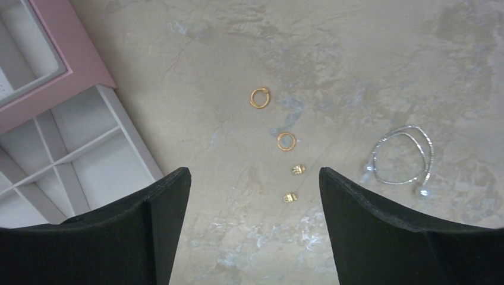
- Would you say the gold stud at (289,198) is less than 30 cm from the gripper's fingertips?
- yes
